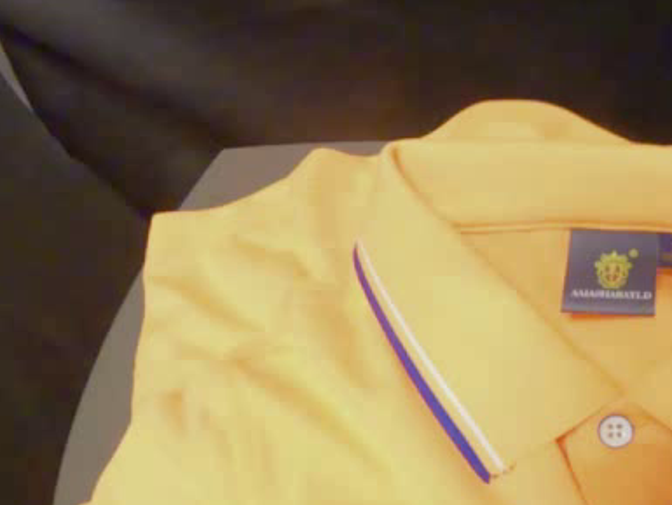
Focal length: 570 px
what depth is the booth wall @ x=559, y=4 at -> 0.432 m.
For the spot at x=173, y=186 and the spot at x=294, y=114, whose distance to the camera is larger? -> The spot at x=173, y=186.
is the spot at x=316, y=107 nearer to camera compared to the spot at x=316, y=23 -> No.
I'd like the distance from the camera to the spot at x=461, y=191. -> 0.218 m.
